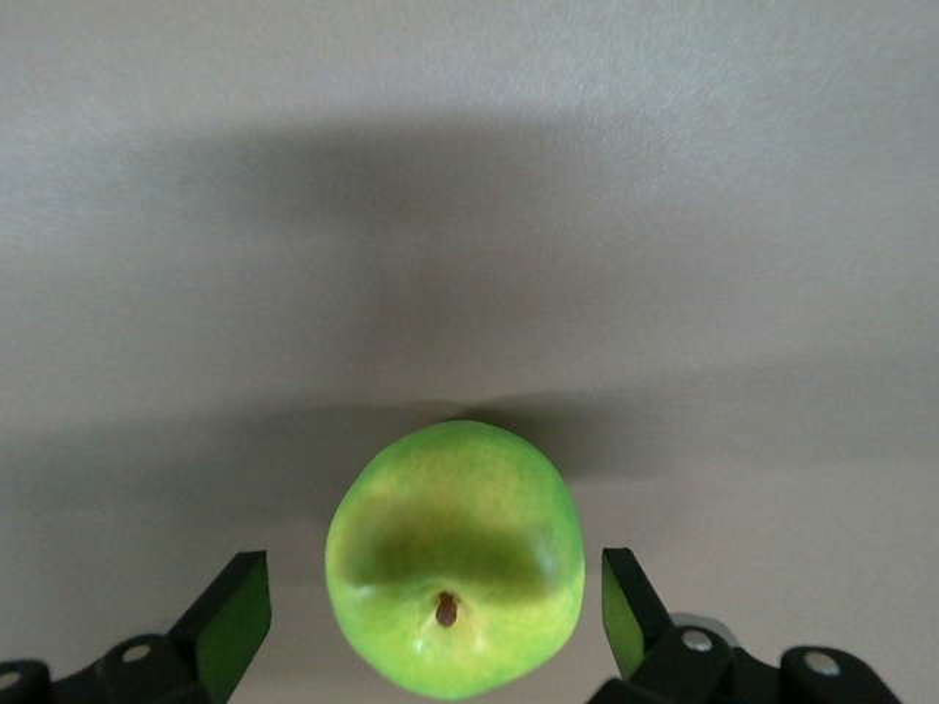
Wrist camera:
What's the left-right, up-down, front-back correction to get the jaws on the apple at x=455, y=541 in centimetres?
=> 1 centimeter to the right, 1 centimeter up, 1 centimeter back
